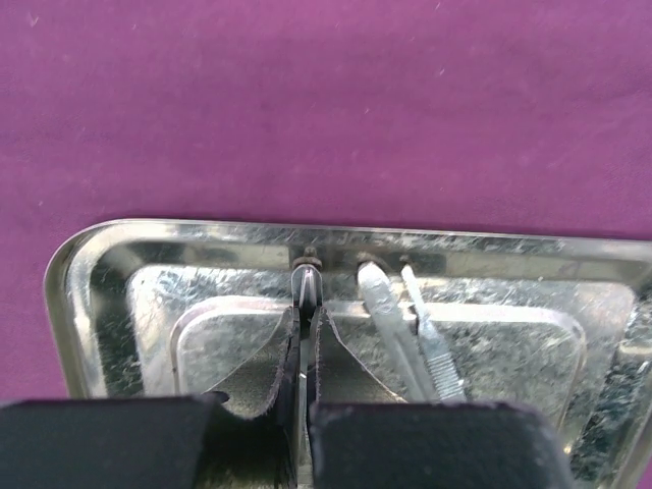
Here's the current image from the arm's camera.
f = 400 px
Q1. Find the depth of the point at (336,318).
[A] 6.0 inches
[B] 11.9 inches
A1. A

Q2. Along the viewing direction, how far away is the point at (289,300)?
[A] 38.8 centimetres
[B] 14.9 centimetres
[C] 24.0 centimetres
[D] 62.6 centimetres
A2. B

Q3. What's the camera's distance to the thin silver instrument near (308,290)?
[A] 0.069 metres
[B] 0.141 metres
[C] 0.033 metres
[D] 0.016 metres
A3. B

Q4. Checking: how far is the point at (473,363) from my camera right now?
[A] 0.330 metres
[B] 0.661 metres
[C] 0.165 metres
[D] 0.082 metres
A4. C

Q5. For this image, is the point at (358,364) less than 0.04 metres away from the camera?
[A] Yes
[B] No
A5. B

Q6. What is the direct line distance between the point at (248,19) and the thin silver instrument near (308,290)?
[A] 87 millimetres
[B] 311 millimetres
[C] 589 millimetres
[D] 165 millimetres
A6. A

